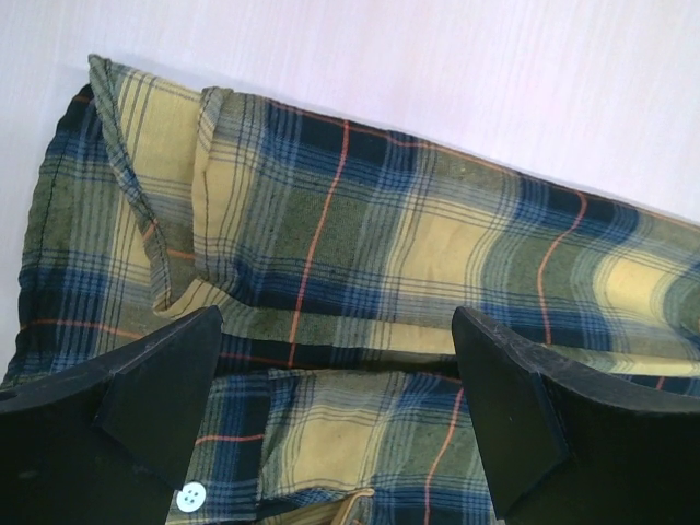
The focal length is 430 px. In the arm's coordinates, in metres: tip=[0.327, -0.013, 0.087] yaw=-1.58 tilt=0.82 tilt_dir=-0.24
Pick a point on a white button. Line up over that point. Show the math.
White button: at (191, 497)
Where the gripper would land: (310, 289)
Offset right in the picture ~ -0.058 m
Offset up in the picture ~ -0.091 m
Picture right, in the arm's axes = (cos(yaw), sin(yaw)) = (cos(-1.58), sin(-1.58)) = (-0.009, -1.000)
Picture up, in the arm's axes = (-sin(yaw), cos(yaw)) = (1.000, -0.009)
Move = offset right * picture right + offset up * picture up = -0.058 * (-0.009, -1.000) + (-0.091) * (1.000, -0.009) = (-0.090, 0.059) m
New position = tip + move = (0.327, -0.013) + (-0.090, 0.059) = (0.237, 0.046) m
Distance to move = sqrt((-0.090)**2 + 0.059**2) = 0.108 m
Lined up before the move (within 0.02 m)? 0.108 >= 0.02, so no
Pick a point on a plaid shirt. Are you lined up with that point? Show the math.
Plaid shirt: at (360, 219)
Where the gripper would land: (310, 289)
Offset right in the picture ~ 0.024 m
Offset up in the picture ~ 0.034 m
Picture right, in the arm's axes = (cos(yaw), sin(yaw)) = (cos(-1.58), sin(-1.58)) = (-0.009, -1.000)
Picture up, in the arm's axes = (-sin(yaw), cos(yaw)) = (1.000, -0.009)
Move = offset right * picture right + offset up * picture up = 0.024 * (-0.009, -1.000) + 0.034 * (1.000, -0.009) = (0.034, -0.024) m
New position = tip + move = (0.327, -0.013) + (0.034, -0.024) = (0.361, -0.037) m
Distance to move = sqrt(0.034**2 + (-0.024)**2) = 0.042 m
Lined up (within 0.02 m)? 0.042 >= 0.02, so no
